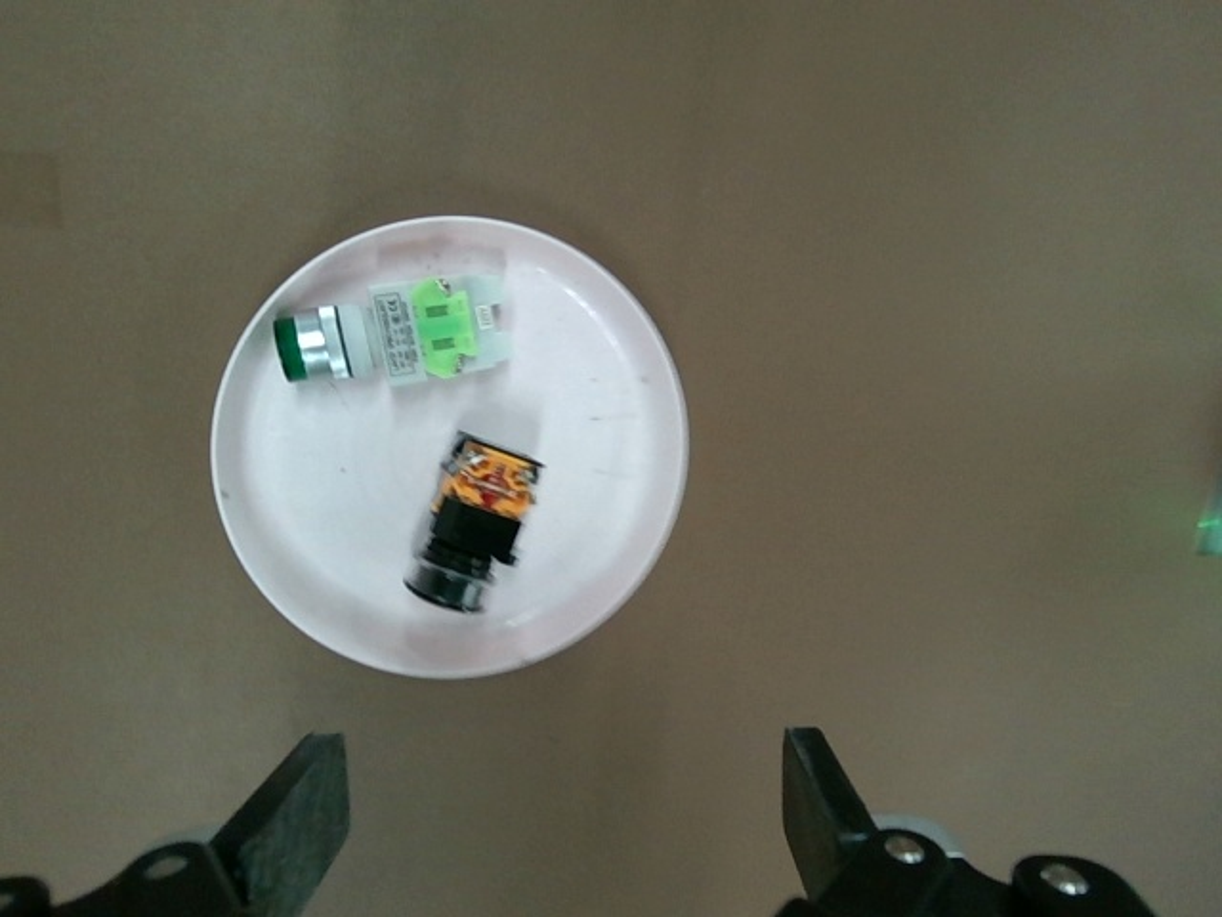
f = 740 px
Along a one-metre shelf, which could you line up fewer of, end to end: the plate located at 602,451 or the orange switch?
Answer: the plate
The plate located at 602,451 is bigger than the orange switch in real life: true or false?
Answer: true
